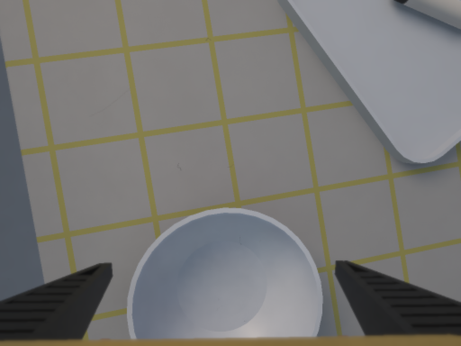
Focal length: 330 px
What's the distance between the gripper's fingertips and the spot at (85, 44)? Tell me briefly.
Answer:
About 198mm straight-line.
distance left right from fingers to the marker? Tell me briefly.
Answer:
For the marker: 157mm to the right.
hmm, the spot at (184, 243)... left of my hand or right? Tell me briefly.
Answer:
Going by the photo, left.
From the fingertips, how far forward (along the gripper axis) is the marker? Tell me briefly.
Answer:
Around 165mm to go.
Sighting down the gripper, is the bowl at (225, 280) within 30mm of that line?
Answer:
No.
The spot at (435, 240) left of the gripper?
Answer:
No.
